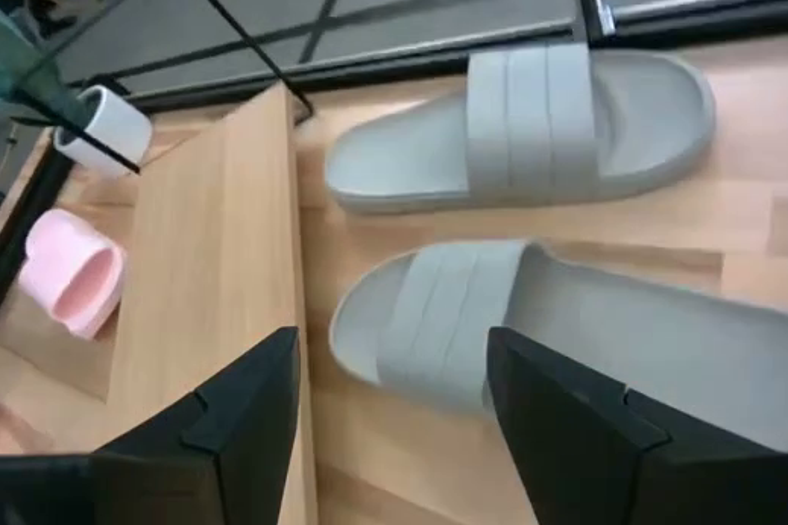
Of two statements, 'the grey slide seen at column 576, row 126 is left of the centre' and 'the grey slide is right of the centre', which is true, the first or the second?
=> the second
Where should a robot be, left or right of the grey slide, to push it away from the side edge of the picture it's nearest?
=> right
